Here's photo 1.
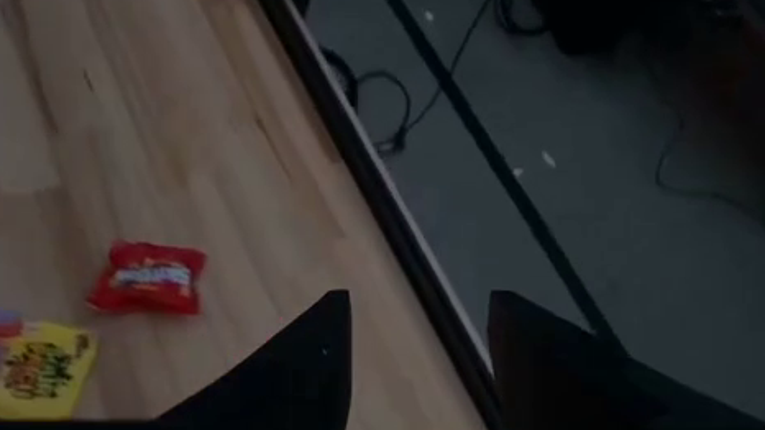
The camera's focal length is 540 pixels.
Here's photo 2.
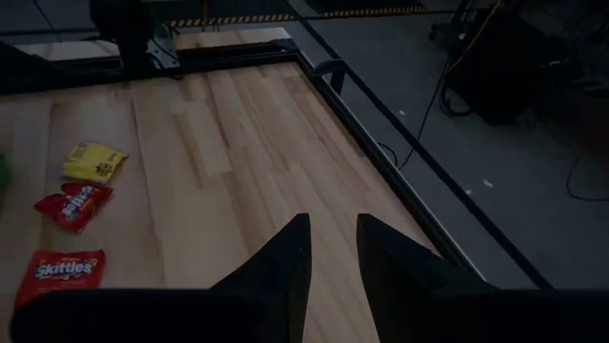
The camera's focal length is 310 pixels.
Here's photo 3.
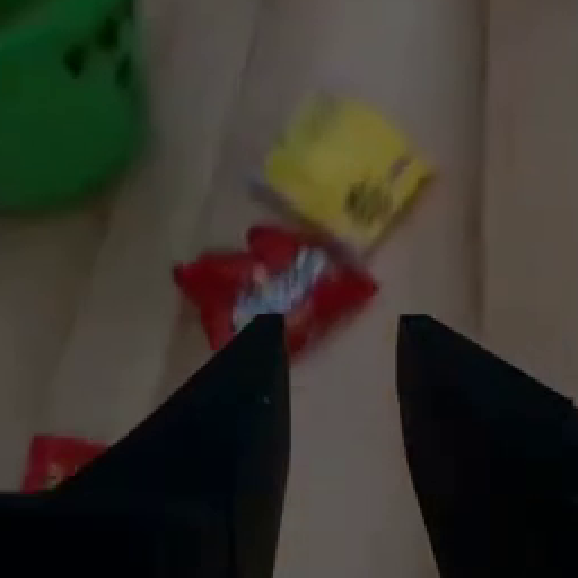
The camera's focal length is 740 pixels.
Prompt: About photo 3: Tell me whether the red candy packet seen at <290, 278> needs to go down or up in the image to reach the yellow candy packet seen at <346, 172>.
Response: up

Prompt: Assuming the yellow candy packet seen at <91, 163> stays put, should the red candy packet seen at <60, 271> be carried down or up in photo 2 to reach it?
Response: up

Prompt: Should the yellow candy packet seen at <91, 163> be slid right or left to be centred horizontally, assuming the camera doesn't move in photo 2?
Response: right

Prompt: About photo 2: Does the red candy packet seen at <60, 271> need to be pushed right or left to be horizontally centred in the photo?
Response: right

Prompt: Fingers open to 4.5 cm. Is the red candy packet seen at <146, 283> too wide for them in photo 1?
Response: Yep.

